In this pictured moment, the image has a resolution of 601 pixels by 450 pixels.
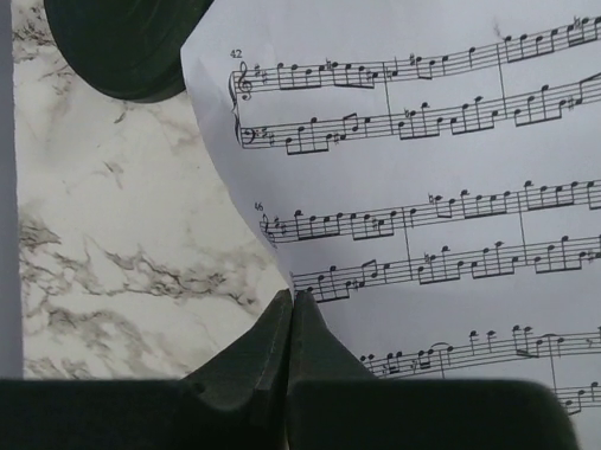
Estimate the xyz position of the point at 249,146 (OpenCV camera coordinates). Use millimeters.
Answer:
(-20, -32, 189)

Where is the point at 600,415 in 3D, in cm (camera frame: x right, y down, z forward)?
(10.5, 6.7, 15.5)

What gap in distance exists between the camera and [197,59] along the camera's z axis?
0.621ft

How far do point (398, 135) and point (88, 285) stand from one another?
0.680 feet

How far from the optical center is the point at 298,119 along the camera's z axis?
18.0cm

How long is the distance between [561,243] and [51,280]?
0.932 ft

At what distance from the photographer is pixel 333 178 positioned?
179mm

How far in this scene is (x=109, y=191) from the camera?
260 mm

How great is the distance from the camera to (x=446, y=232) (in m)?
0.168

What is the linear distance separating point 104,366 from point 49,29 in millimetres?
197

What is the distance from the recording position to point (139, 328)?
0.263 metres

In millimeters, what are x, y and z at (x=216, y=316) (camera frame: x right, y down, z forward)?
(-42, 47, 235)

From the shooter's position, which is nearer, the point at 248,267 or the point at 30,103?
the point at 248,267

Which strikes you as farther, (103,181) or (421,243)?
(103,181)

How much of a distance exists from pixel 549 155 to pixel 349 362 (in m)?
0.112

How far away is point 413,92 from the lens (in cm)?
16.7

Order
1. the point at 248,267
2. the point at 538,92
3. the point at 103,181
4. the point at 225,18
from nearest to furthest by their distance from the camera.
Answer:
the point at 538,92 → the point at 225,18 → the point at 248,267 → the point at 103,181

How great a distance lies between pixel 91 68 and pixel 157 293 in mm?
118

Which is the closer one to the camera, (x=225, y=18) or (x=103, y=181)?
(x=225, y=18)

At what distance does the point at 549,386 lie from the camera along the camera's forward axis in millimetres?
160

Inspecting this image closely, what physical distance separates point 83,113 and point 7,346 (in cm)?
20.2

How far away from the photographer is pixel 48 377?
0.311 meters

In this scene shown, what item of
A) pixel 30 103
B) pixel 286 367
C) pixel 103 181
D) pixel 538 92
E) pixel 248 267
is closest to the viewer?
pixel 286 367
